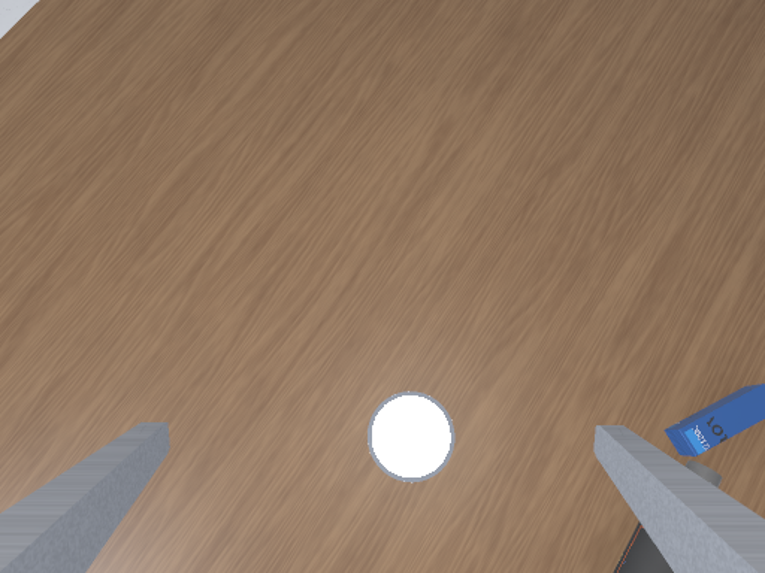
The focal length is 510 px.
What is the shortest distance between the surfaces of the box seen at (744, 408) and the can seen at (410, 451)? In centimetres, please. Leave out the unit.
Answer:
22.2
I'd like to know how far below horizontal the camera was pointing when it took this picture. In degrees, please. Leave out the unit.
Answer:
73
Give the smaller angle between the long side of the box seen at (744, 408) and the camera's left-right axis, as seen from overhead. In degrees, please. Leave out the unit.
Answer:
26
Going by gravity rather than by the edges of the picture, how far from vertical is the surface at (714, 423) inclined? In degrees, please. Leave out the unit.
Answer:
89
